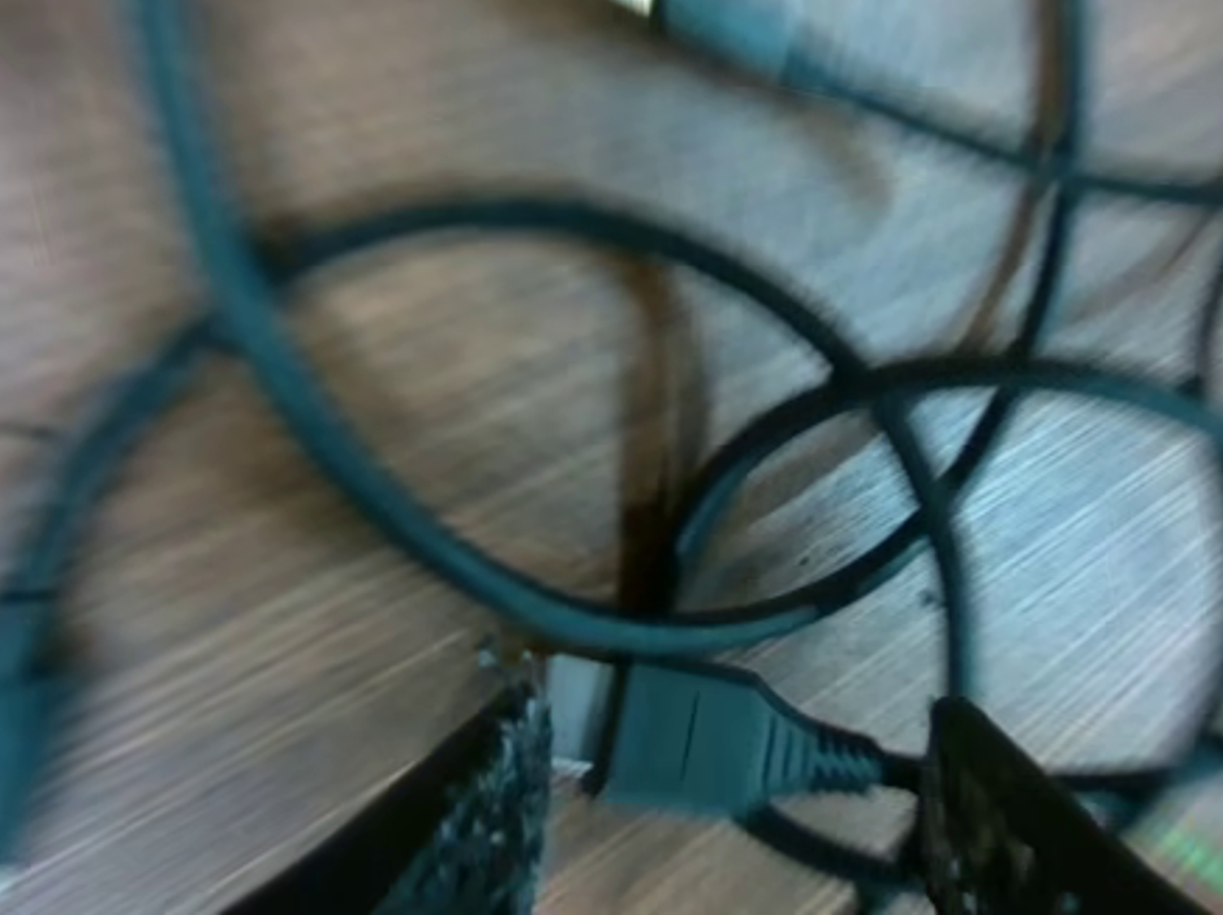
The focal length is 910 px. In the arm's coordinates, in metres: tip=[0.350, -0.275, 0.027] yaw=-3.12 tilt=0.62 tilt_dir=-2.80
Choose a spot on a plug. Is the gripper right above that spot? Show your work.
Plug: pixel (687, 734)
Spot straight below the gripper: (587, 594)
Gap right in the image ≈ 0.012 m
Gap up in the image ≈ -0.022 m
Image right, in the arm's axes = (cos(yaw), sin(yaw)) = (cos(-3.12), sin(-3.12)) = (-1.000, -0.022)
Image up, in the arm's axes = (-sin(yaw), cos(yaw)) = (0.022, -1.000)
Move = gap right · image right + gap up · image up = 0.012 · (-1.000, -0.022) + (-0.022) · (0.022, -1.000) = (-0.012, 0.022) m
Target = tip + move = (0.350, -0.275) + (-0.012, 0.022) = (0.338, -0.253) m
Distance to move = √((-0.012)² + 0.022²) = 0.025 m
Lined up (within 0.02 m)? 0.025 ≥ 0.02, so no
